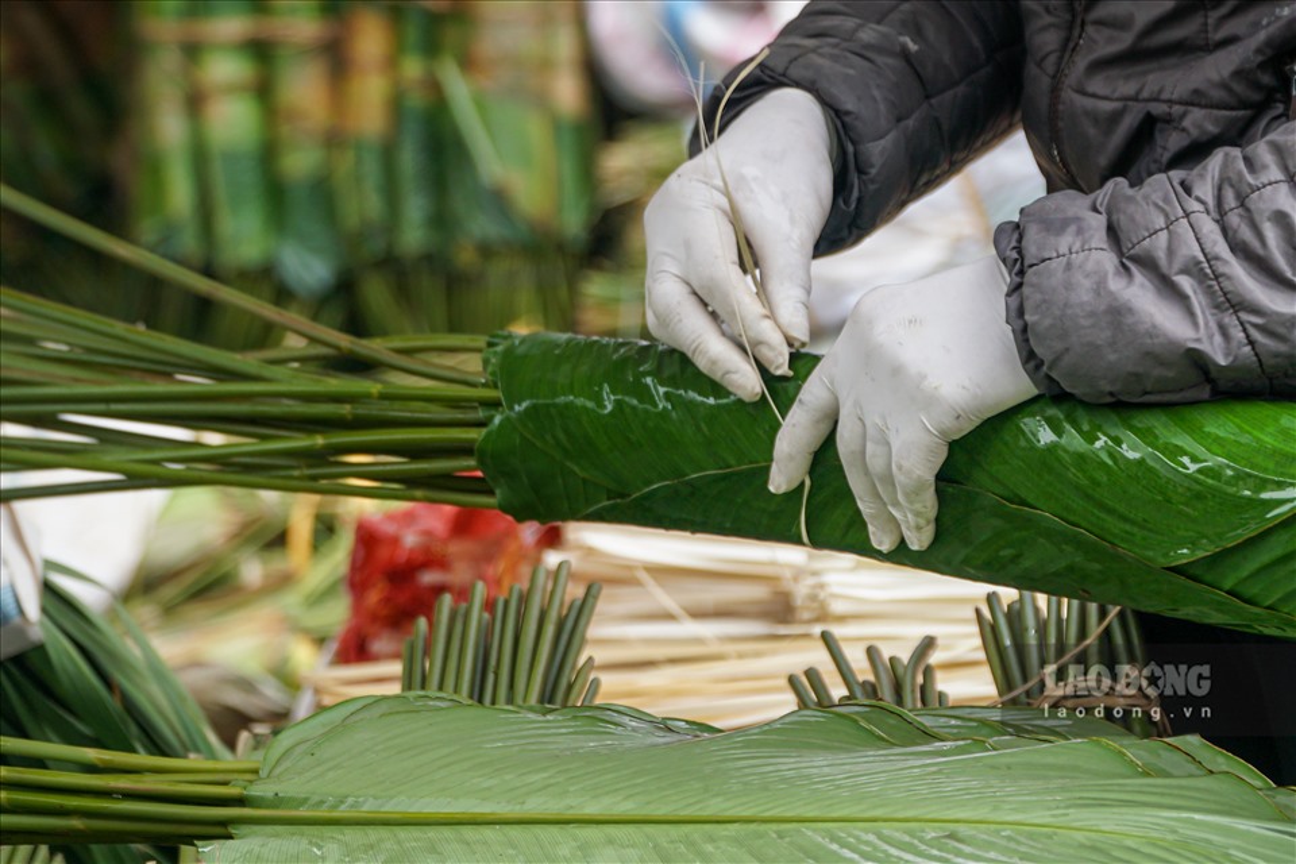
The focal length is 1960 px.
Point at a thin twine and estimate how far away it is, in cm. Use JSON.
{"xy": [741, 250], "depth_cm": 100.9}
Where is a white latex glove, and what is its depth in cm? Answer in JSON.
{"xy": [709, 240], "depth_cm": 100.9}
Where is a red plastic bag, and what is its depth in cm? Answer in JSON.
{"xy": [428, 569], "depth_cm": 143.6}
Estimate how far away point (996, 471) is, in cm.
92.0
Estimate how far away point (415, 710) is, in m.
0.940
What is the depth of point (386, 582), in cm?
144.3
